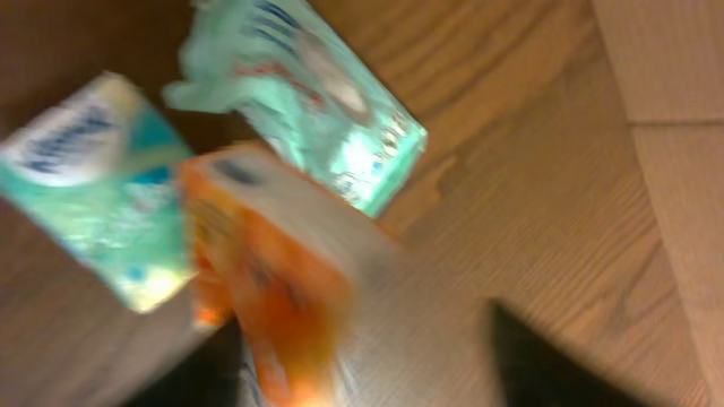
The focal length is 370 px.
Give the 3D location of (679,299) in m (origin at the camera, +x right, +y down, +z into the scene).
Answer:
(0.312, 0.095, 0.353)

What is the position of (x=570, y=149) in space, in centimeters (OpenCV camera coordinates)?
(15.2, -3.7, 26.1)

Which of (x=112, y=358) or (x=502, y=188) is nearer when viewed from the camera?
(x=112, y=358)

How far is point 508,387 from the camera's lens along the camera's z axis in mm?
85

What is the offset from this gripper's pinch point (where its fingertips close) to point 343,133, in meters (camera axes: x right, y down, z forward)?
(-0.006, -0.063, 0.060)

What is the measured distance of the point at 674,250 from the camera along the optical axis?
32.7cm

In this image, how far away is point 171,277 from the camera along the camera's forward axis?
0.14m

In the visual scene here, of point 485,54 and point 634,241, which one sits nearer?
point 485,54

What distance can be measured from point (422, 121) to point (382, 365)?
14.6 cm

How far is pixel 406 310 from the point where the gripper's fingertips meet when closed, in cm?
13.4

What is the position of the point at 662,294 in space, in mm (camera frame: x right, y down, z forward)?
(284, 87, 340)

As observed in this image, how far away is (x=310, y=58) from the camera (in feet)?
0.47

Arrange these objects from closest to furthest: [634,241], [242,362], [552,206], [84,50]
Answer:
1. [242,362]
2. [84,50]
3. [552,206]
4. [634,241]

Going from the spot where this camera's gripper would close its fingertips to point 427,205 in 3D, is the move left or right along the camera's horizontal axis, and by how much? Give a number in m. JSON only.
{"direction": "right", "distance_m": 0.041}

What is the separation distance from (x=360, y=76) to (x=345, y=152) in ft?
0.11

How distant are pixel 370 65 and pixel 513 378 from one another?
15.7 cm

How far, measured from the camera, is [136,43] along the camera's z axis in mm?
148

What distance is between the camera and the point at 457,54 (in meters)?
0.21

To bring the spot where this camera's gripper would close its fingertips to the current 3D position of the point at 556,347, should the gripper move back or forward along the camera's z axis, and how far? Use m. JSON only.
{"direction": "back", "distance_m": 0.023}

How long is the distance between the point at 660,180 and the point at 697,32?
0.12 meters

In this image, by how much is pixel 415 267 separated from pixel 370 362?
0.204ft

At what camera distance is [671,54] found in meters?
0.23

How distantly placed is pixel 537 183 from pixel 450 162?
77 mm

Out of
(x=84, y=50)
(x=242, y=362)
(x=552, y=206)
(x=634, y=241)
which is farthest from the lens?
(x=634, y=241)

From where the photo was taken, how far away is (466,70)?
0.21 metres

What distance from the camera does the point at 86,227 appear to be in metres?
0.13

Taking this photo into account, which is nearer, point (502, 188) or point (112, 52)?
point (112, 52)
